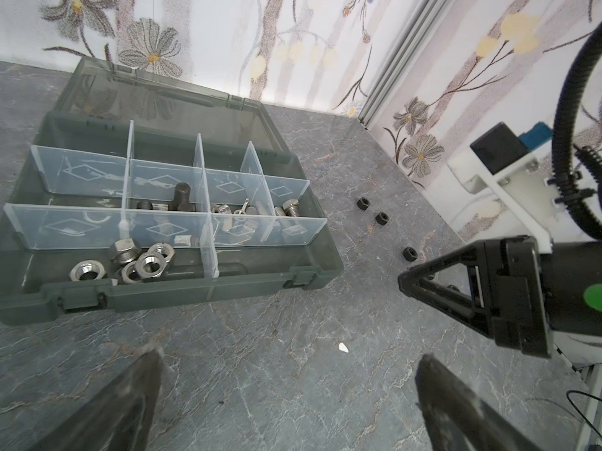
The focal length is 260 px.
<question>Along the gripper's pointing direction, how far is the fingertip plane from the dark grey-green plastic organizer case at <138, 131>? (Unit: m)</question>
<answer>0.255 meters</answer>
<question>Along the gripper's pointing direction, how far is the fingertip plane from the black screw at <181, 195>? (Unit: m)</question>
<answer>0.200 meters</answer>
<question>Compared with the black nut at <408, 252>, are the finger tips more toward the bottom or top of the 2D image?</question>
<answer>Bottom</answer>
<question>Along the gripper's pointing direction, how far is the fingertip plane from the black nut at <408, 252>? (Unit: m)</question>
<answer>0.297 meters</answer>
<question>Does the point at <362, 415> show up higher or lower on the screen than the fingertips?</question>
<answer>Lower</answer>
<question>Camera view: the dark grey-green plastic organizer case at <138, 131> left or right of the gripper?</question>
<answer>Left</answer>
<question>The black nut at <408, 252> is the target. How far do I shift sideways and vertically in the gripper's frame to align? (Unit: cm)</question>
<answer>Right: 20.6 centimeters, then down: 15.3 centimeters</answer>
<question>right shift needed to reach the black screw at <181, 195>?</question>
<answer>Nope</answer>
